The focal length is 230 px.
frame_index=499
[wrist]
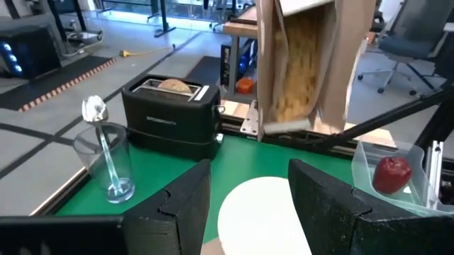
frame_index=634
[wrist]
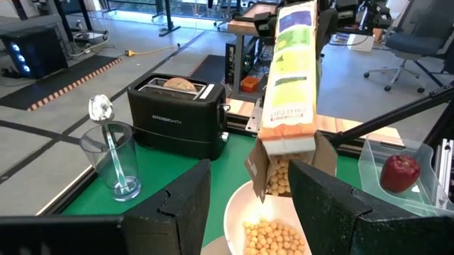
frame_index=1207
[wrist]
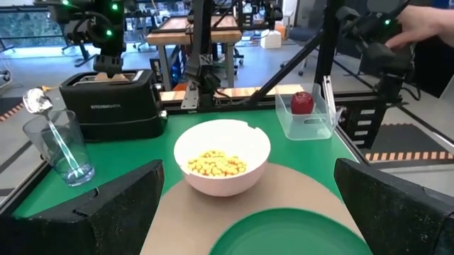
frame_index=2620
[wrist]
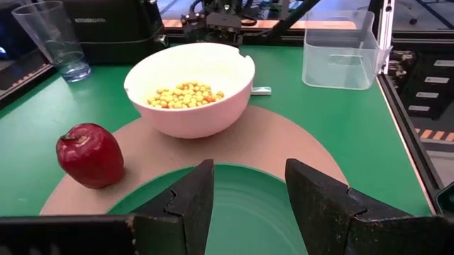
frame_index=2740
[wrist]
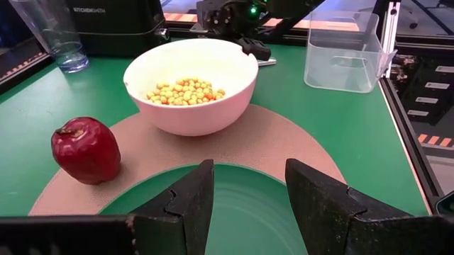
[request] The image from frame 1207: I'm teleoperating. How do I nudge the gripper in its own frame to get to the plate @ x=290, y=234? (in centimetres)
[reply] 9 centimeters right, 22 centimeters down and 19 centimeters forward, gripper frame.
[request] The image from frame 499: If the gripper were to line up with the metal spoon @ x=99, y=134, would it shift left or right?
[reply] That's left.
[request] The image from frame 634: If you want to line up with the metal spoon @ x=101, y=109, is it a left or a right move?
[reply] Left.
